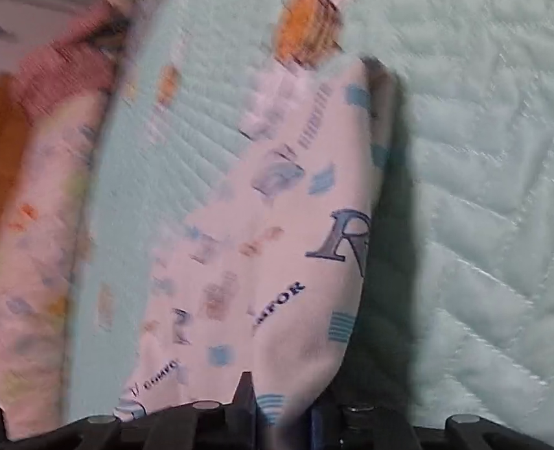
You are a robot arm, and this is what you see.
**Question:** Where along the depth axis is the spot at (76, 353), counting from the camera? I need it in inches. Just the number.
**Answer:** 36.2

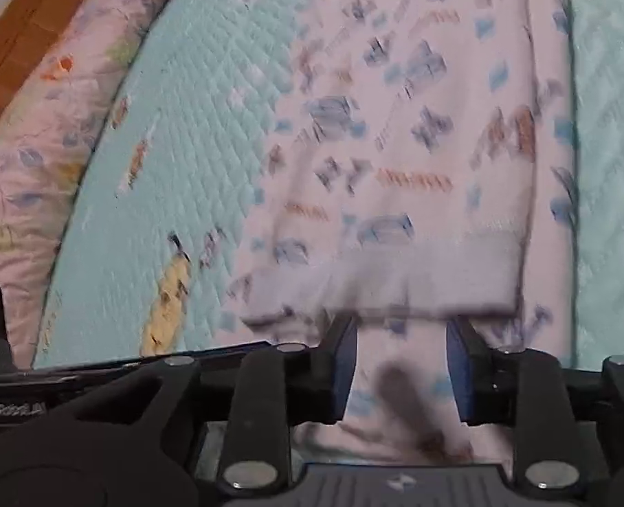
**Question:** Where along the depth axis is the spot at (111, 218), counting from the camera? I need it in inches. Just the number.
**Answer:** 27.1

